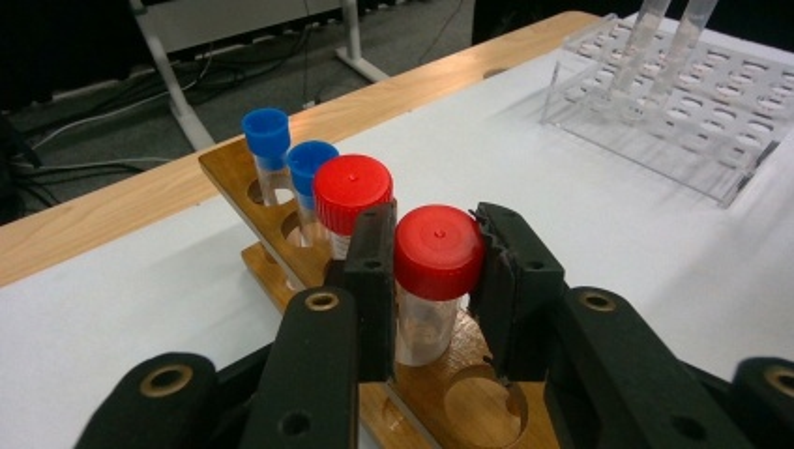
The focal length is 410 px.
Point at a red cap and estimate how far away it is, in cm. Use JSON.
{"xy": [439, 247], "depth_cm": 8.5}
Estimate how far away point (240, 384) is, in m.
0.066
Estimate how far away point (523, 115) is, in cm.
36.9
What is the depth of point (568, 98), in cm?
34.8
